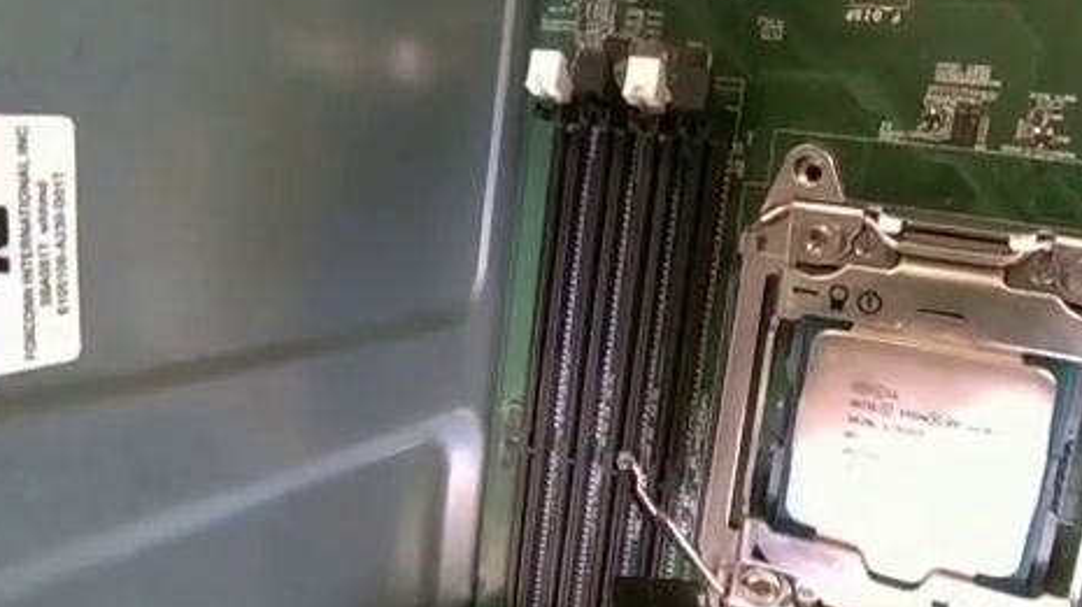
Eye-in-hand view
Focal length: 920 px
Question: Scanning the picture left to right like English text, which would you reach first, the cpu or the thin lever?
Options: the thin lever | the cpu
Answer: the thin lever

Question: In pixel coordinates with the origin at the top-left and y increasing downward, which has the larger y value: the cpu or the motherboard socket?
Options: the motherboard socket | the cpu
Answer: the cpu

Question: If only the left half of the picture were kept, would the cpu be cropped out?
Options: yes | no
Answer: yes

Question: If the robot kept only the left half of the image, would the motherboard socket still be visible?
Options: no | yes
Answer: no

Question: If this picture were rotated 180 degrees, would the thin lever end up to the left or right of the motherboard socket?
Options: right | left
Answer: right

